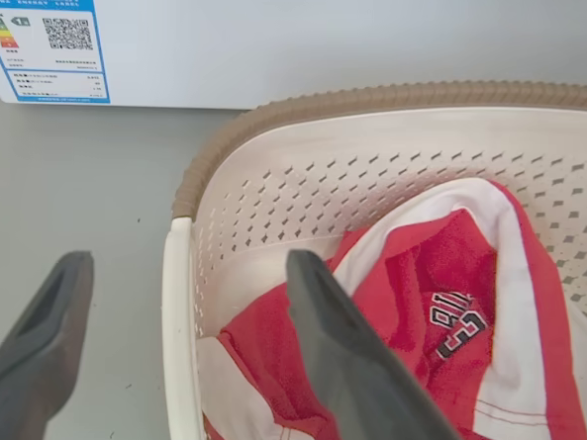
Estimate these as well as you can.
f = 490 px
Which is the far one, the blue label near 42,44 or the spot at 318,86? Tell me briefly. The spot at 318,86 is further away.
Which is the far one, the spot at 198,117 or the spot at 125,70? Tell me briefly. The spot at 198,117 is further away.
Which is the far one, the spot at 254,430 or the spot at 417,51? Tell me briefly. The spot at 417,51 is further away.
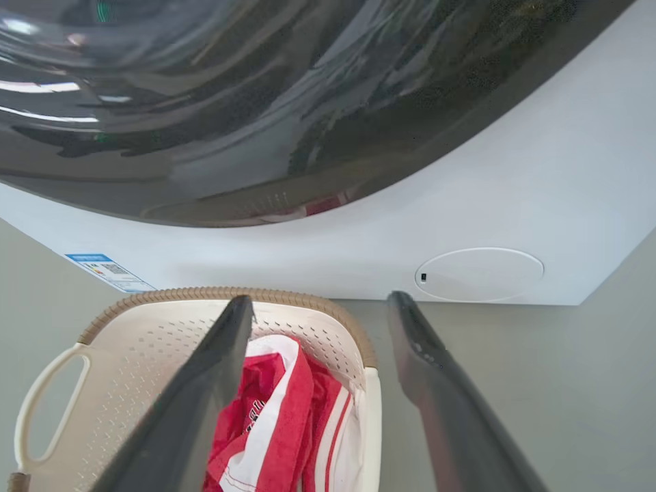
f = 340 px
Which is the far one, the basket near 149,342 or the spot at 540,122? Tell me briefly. The basket near 149,342 is further away.
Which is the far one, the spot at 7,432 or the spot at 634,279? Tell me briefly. The spot at 7,432 is further away.
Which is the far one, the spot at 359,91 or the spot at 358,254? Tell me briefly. The spot at 358,254 is further away.
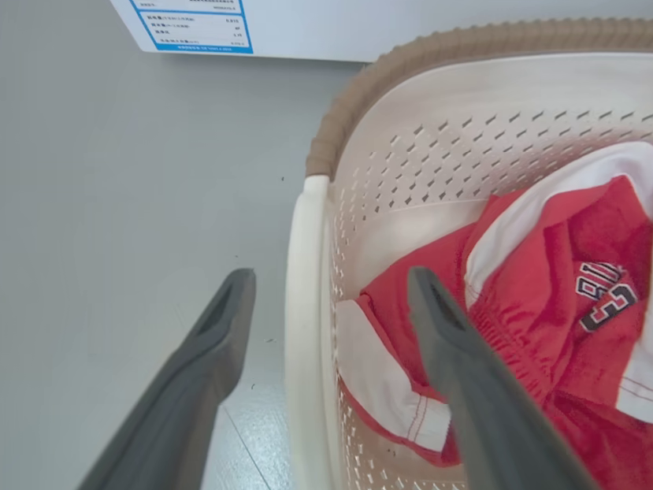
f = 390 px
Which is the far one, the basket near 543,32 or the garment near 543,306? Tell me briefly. The garment is further away.
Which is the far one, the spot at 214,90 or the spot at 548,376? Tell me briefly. The spot at 214,90 is further away.
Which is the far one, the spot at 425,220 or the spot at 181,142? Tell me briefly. The spot at 181,142 is further away.
